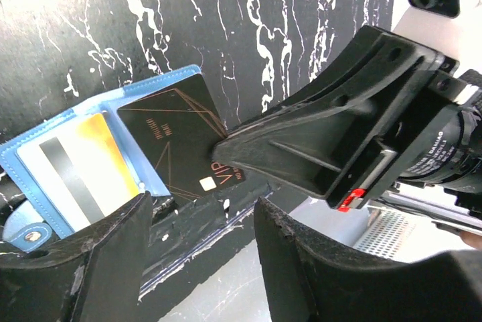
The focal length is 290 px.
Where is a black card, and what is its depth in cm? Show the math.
Pixel: (177, 131)
Endpoints: (147, 159), (223, 126)
Size in the image = √((223 - 147)² + (159 - 126)²) = 83 px
True size ≈ 5.2 cm
Distance from the camera = focal length · true size / size in the image = 290 · 5.2 / 83 = 18.2 cm
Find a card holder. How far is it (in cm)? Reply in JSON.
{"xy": [11, 157], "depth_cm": 18.7}
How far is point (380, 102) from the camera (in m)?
0.158
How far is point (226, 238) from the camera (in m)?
0.371
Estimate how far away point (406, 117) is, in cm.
16.0
